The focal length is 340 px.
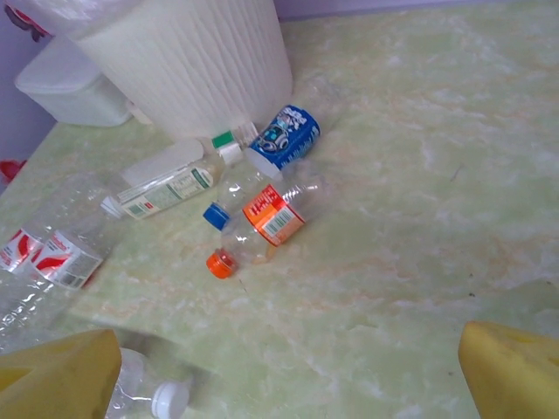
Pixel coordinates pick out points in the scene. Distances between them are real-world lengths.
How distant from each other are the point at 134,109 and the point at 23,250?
0.271 m

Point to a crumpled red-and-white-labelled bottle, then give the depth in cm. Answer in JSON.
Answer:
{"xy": [52, 257], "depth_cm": 40.4}

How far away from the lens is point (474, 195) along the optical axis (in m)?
0.348

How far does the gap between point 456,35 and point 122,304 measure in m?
0.569

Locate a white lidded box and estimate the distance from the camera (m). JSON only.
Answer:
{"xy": [65, 83], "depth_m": 0.560}

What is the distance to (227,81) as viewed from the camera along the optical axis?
0.400 m

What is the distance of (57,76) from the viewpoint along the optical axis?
581 mm

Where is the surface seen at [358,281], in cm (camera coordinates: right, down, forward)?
(7.7, 7.2, 34.0)

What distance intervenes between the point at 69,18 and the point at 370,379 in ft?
1.390

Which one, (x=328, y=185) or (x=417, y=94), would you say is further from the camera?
(x=417, y=94)

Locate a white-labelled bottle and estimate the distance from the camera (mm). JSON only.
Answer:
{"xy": [170, 183], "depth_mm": 424}

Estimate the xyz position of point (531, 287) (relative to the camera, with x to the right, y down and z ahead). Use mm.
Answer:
(216, 67, 291)

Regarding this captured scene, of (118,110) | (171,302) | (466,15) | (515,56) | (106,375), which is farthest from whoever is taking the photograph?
(118,110)

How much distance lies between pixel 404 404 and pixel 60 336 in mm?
402

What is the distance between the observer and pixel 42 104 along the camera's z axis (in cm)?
62.7

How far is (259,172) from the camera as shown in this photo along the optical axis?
402 mm

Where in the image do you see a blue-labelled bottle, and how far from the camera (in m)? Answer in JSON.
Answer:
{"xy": [286, 136], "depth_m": 0.398}

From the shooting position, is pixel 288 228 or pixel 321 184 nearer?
pixel 288 228

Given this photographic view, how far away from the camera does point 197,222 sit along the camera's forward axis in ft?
1.453

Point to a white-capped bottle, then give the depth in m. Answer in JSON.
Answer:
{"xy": [149, 394], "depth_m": 0.318}

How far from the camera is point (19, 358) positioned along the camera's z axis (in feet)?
0.245

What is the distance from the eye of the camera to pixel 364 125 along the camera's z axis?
0.438 m

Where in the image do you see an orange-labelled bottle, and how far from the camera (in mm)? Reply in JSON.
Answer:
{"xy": [272, 216], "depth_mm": 343}
